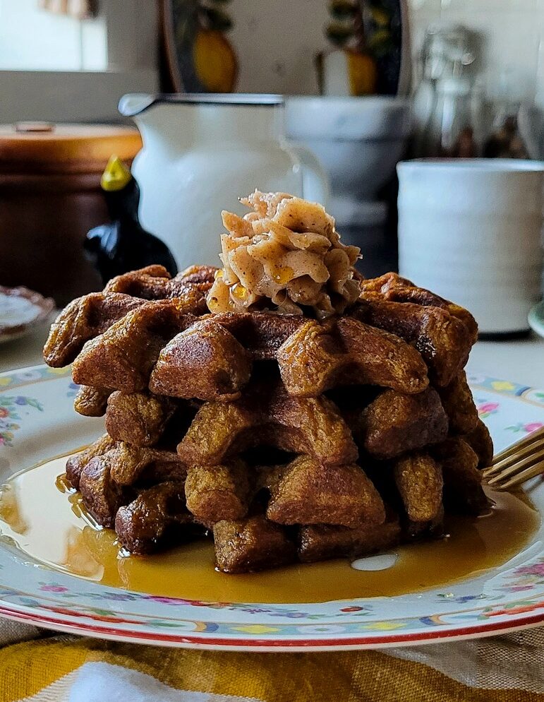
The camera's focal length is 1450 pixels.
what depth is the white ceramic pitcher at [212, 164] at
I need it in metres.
I'd say 0.81 metres.
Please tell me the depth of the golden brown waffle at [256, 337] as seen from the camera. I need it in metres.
It's roughly 0.51 metres from the lens.
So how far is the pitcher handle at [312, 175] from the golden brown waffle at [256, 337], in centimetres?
Somewhere around 33 centimetres.
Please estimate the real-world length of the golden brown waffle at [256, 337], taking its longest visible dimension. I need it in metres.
Looks like 0.15 metres.
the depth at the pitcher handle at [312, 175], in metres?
It's 0.82 metres away.
